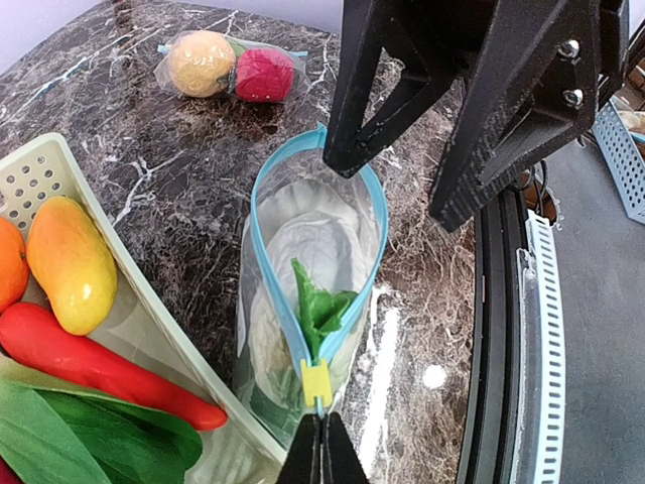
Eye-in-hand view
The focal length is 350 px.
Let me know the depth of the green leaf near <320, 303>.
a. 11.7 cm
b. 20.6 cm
a
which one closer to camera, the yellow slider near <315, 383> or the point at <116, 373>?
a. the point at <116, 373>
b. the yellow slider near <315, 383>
b
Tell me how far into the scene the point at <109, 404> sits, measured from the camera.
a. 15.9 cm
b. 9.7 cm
a
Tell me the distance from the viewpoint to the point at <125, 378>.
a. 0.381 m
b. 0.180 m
b
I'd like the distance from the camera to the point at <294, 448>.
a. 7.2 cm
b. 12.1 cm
a
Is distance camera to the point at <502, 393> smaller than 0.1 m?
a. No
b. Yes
a
